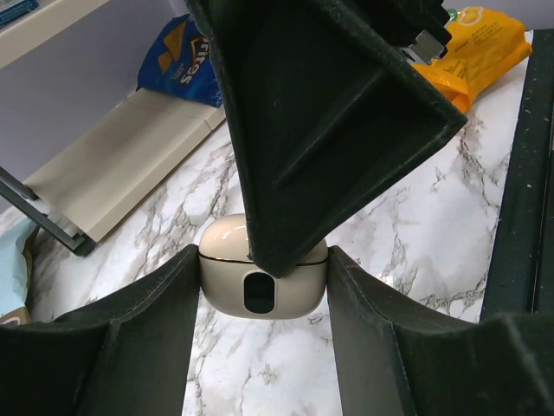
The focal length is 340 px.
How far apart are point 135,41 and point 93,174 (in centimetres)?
35.4

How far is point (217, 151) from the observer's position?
50.2 centimetres

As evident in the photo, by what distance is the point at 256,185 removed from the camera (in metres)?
0.107

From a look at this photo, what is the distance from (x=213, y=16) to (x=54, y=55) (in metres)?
0.684

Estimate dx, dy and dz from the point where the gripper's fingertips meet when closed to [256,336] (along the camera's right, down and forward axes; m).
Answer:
(-0.014, 0.095, 0.160)

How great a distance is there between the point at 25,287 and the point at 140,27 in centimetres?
57.4

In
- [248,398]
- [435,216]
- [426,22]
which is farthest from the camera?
[435,216]

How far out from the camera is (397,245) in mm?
325

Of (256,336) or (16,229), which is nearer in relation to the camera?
(256,336)

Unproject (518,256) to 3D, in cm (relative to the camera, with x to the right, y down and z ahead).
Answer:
(20.6, 3.8, 28.8)

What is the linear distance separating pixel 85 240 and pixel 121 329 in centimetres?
41.7

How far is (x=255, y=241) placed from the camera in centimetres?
11.7

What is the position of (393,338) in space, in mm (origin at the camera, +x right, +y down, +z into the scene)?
(21, 23, 61)

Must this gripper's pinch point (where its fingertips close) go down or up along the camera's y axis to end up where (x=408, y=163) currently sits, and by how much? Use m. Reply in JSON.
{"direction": "up", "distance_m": 0.032}

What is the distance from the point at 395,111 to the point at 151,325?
0.283 feet

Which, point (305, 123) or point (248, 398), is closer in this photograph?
point (305, 123)

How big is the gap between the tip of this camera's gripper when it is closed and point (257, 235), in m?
0.035

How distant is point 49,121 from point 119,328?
68.4 cm

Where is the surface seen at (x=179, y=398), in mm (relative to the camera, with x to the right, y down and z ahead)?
(-34, 63, 113)

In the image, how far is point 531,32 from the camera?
1.547ft

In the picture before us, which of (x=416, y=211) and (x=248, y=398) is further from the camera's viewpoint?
(x=416, y=211)

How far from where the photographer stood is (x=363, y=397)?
0.084 m

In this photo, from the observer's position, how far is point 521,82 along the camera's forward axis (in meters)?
0.410

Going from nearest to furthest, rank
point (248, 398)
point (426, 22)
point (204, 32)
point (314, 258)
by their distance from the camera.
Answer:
point (204, 32) → point (426, 22) → point (314, 258) → point (248, 398)

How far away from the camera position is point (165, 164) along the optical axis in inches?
18.99

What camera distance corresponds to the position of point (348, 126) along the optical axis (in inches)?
3.72

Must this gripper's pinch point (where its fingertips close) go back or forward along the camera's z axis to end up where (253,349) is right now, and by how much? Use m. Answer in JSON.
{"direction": "forward", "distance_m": 0.154}
